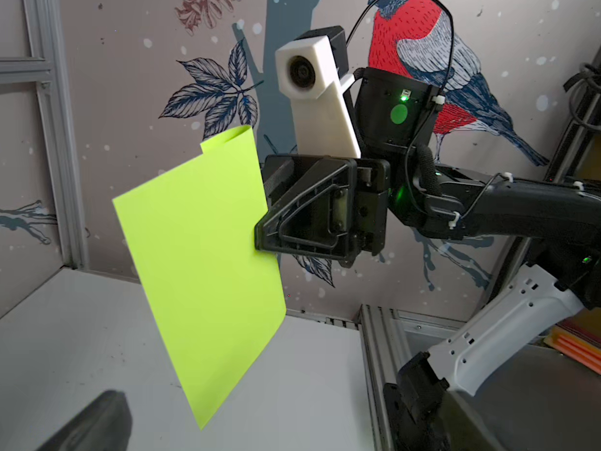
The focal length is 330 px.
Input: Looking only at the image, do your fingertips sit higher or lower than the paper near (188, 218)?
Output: lower
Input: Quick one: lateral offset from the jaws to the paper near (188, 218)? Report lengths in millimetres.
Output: 44 millimeters to the left
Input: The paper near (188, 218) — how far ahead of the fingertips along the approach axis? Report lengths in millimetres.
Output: 67 millimeters
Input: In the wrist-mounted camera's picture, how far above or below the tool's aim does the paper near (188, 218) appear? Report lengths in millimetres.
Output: 23 millimeters up
